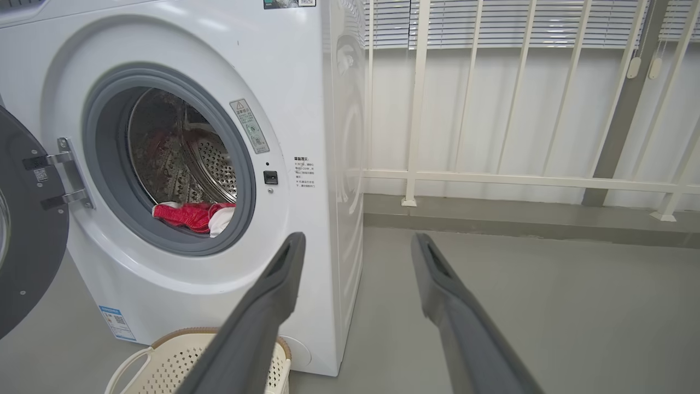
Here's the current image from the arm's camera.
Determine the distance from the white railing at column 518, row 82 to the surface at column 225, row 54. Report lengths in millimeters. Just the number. 1095
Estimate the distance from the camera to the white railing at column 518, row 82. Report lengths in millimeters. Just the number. 1015
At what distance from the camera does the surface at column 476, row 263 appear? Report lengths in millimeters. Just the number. 952
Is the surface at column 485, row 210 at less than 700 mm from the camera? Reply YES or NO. NO.
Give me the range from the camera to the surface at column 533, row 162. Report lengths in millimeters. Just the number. 1178
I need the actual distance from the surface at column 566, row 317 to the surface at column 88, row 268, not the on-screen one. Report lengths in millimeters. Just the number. 1161
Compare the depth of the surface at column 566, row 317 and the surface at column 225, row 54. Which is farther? surface at column 566, row 317
